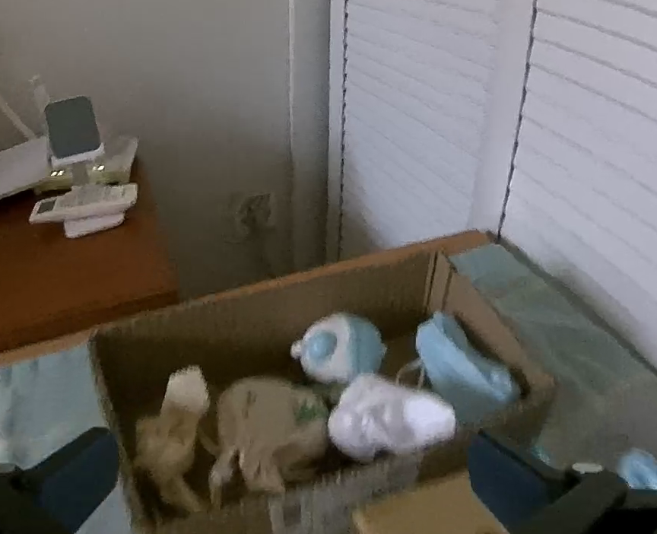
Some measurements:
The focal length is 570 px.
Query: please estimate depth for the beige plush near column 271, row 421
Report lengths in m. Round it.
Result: 0.29m.
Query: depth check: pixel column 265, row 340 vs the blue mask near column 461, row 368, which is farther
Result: Pixel column 265, row 340.
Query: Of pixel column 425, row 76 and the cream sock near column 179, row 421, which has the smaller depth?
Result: The cream sock near column 179, row 421.
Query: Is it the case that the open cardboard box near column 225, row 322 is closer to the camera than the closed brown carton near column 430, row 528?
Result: No.
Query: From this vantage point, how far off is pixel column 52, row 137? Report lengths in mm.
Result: 595mm.
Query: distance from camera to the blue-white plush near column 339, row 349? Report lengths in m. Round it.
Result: 0.32m.
